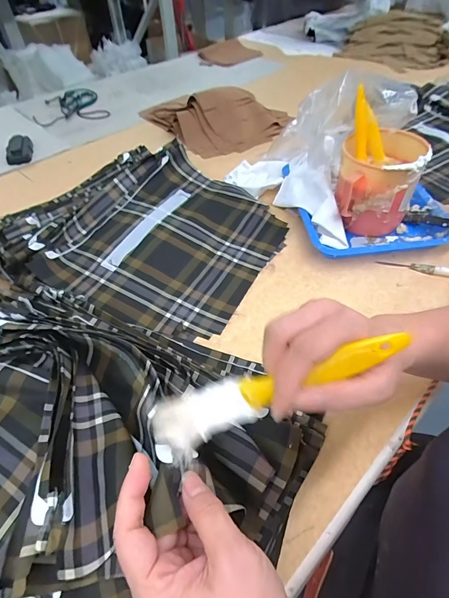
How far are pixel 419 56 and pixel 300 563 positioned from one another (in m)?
1.32

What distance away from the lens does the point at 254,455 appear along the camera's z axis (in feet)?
0.94

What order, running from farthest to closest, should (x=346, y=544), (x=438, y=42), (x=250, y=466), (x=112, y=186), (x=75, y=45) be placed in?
(x=75, y=45) → (x=438, y=42) → (x=112, y=186) → (x=346, y=544) → (x=250, y=466)

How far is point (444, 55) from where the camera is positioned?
3.471ft

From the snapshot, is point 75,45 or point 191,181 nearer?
point 191,181

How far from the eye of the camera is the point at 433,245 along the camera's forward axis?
51.2cm

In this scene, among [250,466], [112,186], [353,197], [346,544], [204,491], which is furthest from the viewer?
[112,186]

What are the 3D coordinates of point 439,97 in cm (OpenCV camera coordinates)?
(48.6, -45.4, 78.9)

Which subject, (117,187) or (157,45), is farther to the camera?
(157,45)

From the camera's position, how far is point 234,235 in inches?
22.51

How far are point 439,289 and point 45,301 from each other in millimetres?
504

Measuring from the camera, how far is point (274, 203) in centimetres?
63.1

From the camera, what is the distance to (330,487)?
0.32 m

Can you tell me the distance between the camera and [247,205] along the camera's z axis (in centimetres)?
60.8

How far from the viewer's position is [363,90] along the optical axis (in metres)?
0.48

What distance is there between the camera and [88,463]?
0.30 m

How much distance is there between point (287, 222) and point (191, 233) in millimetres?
166

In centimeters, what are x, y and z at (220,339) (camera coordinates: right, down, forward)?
(-0.5, 5.2, 44.8)

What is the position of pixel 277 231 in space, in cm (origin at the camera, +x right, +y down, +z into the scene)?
(9.1, -11.5, 59.6)

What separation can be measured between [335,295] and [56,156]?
0.68m

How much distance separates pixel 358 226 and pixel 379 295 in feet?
0.44

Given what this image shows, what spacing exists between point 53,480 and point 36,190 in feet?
2.07

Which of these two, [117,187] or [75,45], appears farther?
[75,45]
